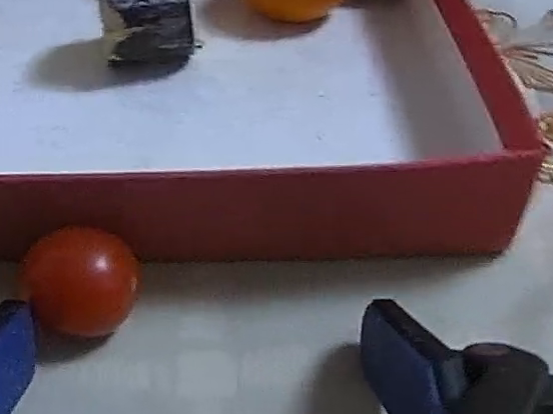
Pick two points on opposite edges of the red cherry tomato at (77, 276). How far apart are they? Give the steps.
Actual size ≈ 2.6 cm
Edge pixels: (49, 233), (115, 331)
Size in pixels = √((115 − 49)² + (331 − 233)²) = 118 px
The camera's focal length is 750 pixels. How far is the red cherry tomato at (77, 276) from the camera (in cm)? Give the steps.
Depth = focal length × actual size ÷ size in pixels = 750 × 2.6 ÷ 118 = 16.5 cm
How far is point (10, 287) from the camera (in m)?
0.18
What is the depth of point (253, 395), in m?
0.15
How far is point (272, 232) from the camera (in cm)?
17.7
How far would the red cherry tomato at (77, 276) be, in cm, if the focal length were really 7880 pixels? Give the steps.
Depth = focal length × actual size ÷ size in pixels = 7880 × 2.6 ÷ 118 = 173.6 cm
